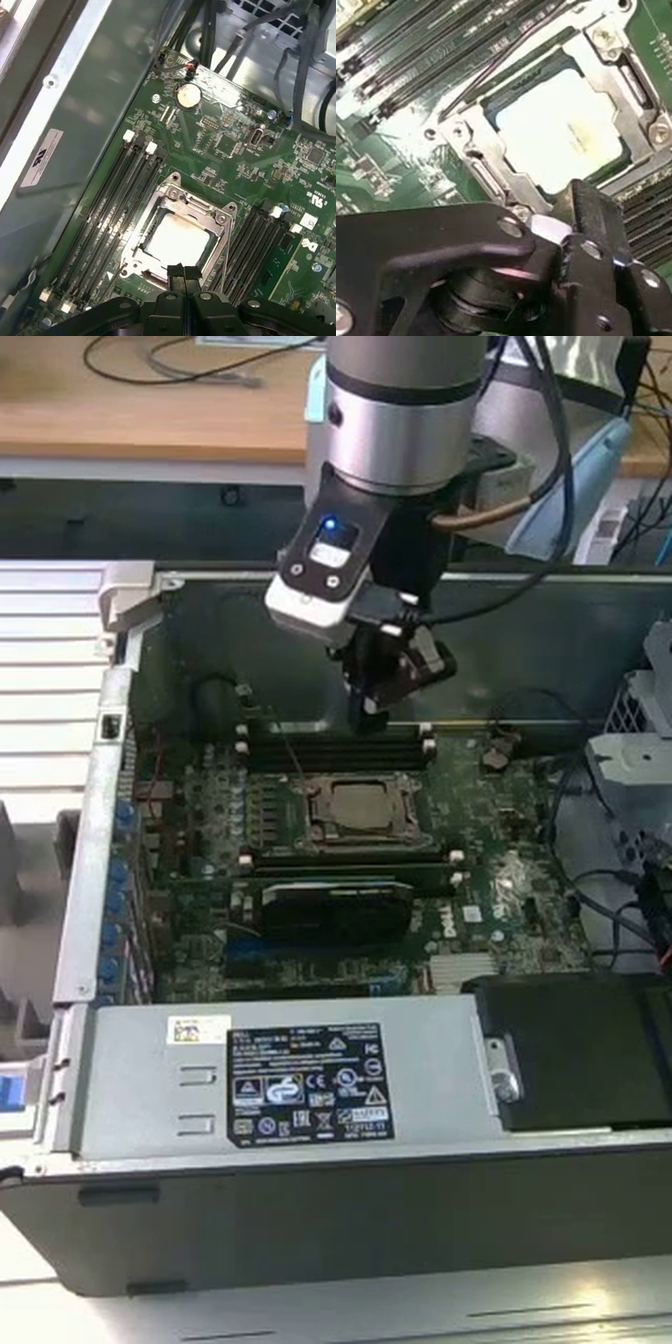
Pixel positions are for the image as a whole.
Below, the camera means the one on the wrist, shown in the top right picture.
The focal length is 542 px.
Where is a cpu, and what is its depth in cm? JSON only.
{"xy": [564, 122], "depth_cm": 22.3}
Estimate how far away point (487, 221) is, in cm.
11.1
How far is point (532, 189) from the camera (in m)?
0.238
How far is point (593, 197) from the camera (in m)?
0.159
